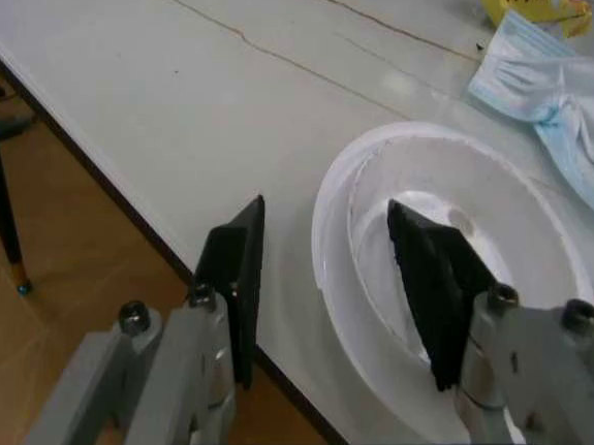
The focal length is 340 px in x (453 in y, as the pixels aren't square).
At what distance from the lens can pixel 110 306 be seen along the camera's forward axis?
2.877 ft

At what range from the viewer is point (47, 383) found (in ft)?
2.47

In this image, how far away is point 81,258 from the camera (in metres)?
0.93

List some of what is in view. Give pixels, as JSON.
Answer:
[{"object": "white round disc", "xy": [501, 229]}]

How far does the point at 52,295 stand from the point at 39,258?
0.347 ft

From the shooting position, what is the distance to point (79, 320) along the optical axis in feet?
2.77

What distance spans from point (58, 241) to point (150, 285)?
0.954ft

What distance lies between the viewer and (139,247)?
0.98 meters

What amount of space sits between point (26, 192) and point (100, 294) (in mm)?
384

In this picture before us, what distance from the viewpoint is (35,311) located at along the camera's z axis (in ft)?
2.74

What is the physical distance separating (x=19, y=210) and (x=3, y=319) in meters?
0.28

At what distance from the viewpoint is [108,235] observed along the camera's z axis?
98.4 centimetres

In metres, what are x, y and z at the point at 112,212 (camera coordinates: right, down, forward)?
(-0.573, -0.024, 1.022)

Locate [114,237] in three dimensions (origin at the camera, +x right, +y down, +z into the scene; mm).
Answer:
(-544, 35, 983)

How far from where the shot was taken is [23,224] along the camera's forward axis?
0.94 m
